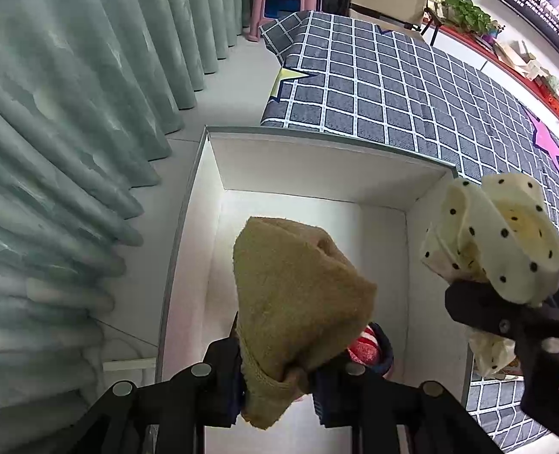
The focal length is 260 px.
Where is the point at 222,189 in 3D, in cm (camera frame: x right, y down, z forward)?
(-5.6, -3.8, 25.5)

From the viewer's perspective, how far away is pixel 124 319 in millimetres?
712

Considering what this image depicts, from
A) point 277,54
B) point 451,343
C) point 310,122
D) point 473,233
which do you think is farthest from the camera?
point 277,54

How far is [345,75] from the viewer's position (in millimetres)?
336

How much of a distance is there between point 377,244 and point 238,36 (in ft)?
4.96

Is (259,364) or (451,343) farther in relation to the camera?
(451,343)

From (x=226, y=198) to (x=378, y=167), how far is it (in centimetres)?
14.6

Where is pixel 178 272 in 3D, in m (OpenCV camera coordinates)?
(-0.060, 0.026, 0.147)

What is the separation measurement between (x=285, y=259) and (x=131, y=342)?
852mm

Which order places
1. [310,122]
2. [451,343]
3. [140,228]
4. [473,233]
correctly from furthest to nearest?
[140,228] > [310,122] > [451,343] > [473,233]

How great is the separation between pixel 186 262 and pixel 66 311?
0.70m

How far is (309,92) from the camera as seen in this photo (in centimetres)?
31.8

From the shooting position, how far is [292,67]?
33.8 centimetres

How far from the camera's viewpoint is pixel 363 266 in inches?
9.49

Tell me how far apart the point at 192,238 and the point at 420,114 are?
1.165 ft

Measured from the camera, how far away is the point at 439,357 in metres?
0.16

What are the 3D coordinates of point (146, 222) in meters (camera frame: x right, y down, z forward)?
(-0.455, -0.024, 0.824)

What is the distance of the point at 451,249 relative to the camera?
0.245 ft

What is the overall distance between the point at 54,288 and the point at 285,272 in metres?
0.70

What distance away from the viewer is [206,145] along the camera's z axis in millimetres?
180

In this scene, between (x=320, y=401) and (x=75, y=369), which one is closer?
(x=320, y=401)

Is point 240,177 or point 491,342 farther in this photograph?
point 240,177

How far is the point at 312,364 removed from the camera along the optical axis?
0.07 m
